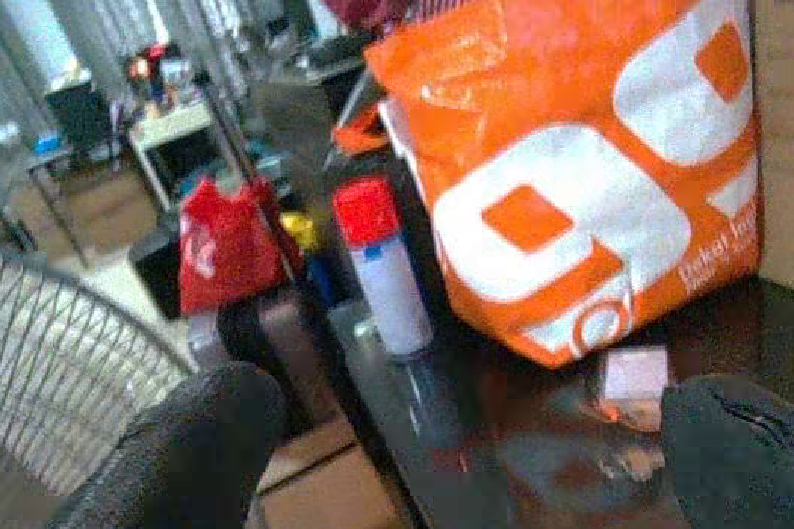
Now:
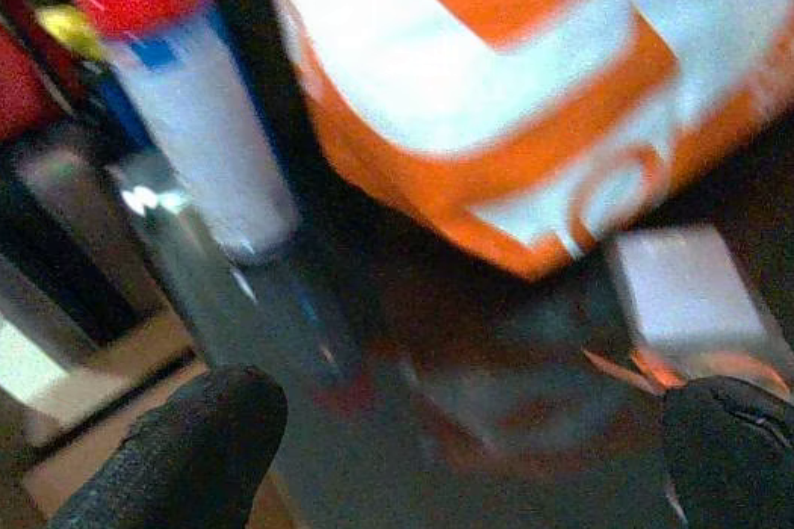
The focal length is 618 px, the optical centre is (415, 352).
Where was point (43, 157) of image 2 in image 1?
[274, 307]
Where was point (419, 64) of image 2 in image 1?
[491, 260]
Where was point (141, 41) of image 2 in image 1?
[367, 245]
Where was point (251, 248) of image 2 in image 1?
[405, 353]
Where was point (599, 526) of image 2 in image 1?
[564, 479]
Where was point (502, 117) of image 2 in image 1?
[531, 284]
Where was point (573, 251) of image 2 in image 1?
[581, 357]
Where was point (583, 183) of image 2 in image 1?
[579, 318]
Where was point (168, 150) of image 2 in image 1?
[370, 299]
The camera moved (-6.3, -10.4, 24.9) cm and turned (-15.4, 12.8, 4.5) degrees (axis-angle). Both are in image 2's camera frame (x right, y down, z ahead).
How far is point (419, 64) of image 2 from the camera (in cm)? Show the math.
In image 1: (491, 260)
Lens distortion: small
Corrected for the turn = (491, 260) rotated by (15.4, -12.8, -4.5) degrees = (337, 78)
Shift in x = 337 - 419 = -82 px
Pixels from centre = 337 - 415 = -78 px
Depth = (focal length * move right - pixels from centre * move ahead) / shift = (618 * (-6.3) - (-78) * 24.9) / (-82) = (-3893.4 - (-1942.2)) / (-82) = -1951.2 / (-82) = 23.8 cm
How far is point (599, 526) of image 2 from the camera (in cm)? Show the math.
In image 1: (564, 479)
Lens distortion: small
Corrected for the turn = (564, 479) rotated by (15.4, -12.8, -4.5) degrees = (424, 303)
Shift in y = 303 - 526 = -223 px
Pixels from centre = 303 - 352 = -49 px
Depth = (focal length * move down - pixels from centre * move ahead) / shift = (618 * (-10.4) - (-49) * 24.9) / (-223) = (-6427.2 - (-1220.1)) / (-223) = -5207.1 / (-223) = 23.4 cm
